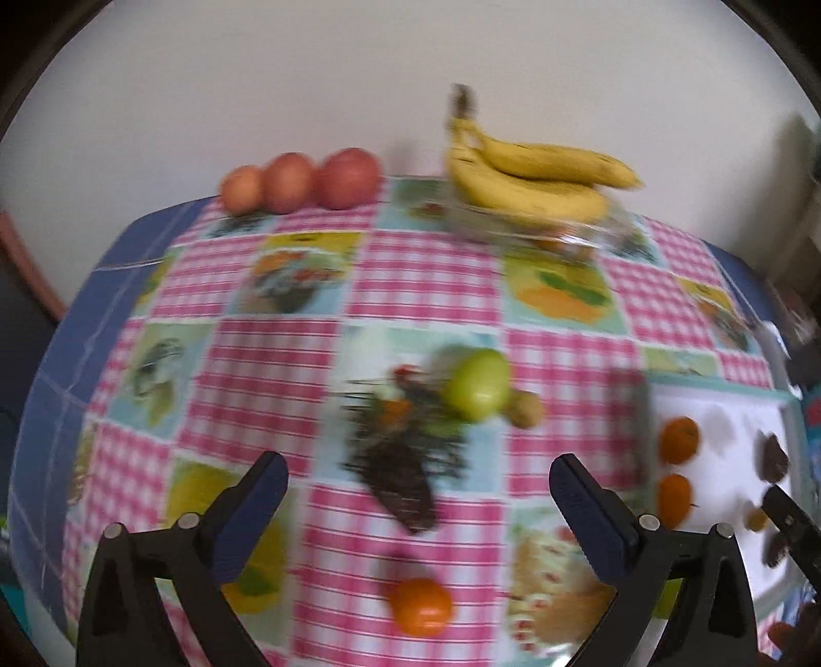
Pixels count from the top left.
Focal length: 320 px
Edge to edge, how wide is the green apple at pixel [477, 385]?
Answer:
~4.4 centimeters.
Which is closer to the camera if you compare the dark elongated avocado-like fruit at pixel [403, 495] and the small tan round fruit at pixel [525, 409]?
Answer:
The dark elongated avocado-like fruit.
Which of these is closer to the viewer: the loose orange at pixel [422, 607] or the green apple at pixel [477, 385]?
Answer:
The loose orange.
